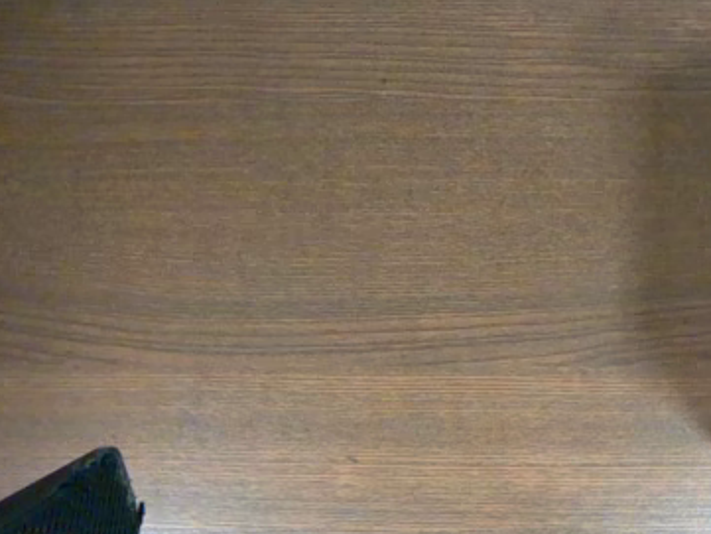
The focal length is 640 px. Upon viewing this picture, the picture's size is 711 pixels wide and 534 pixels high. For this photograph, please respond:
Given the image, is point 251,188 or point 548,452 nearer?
point 548,452

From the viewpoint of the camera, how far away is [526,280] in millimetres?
394

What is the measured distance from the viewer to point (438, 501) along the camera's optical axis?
15.62 inches

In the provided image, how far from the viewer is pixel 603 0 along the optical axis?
395 millimetres

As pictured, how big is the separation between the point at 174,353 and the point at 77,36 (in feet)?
0.732

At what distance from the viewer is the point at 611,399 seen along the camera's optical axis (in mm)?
381

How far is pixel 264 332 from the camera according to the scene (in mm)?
421

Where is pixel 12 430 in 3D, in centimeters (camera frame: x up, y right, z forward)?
(-10.5, -21.7, 44.7)

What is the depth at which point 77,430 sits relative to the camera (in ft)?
1.440

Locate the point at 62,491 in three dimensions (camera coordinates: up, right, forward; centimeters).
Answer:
(-2.8, -3.6, 8.5)

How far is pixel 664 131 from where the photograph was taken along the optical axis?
1.260 ft

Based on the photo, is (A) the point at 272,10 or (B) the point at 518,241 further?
(A) the point at 272,10

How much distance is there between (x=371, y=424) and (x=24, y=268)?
0.249m

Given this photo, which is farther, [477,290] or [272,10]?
[272,10]

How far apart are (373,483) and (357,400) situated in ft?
0.171

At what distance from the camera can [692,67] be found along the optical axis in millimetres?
383

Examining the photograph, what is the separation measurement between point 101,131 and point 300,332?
189 mm

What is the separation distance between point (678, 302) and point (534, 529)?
167mm

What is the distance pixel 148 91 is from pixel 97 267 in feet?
0.394

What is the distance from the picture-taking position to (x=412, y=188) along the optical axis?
41.0 cm

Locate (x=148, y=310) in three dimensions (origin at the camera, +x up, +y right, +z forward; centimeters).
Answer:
(-2.8, -13.1, 43.6)
